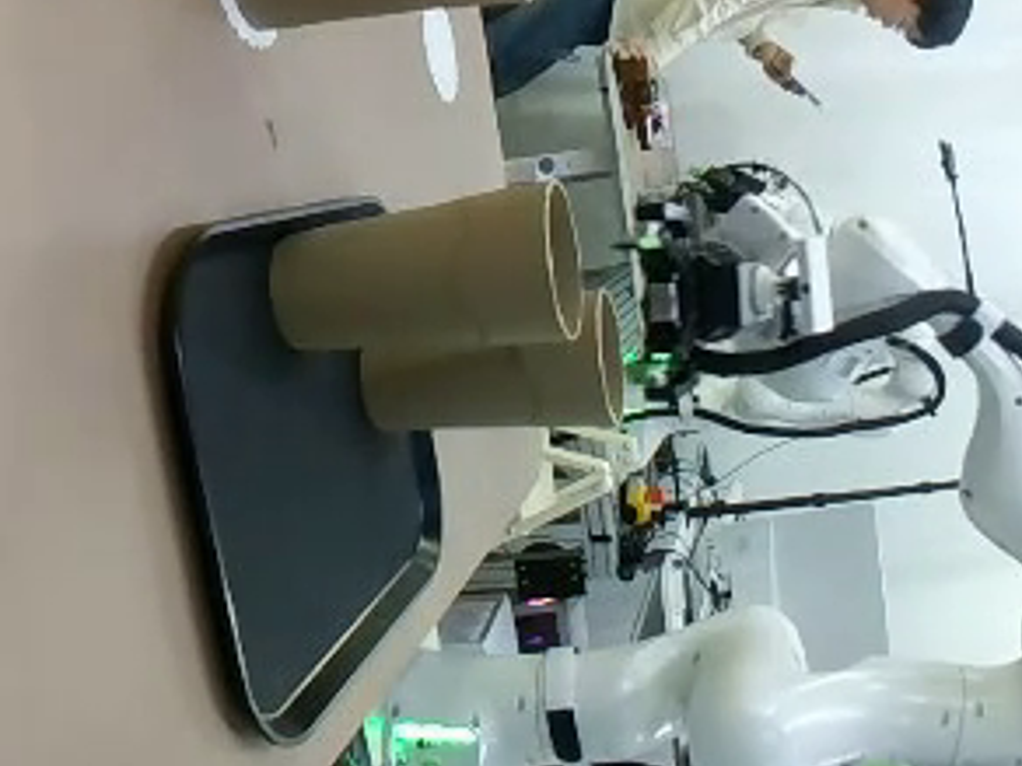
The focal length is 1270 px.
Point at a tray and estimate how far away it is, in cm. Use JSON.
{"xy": [299, 477], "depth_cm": 69.1}
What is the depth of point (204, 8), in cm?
63.0
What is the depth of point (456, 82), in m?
1.10
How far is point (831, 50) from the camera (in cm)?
323.2
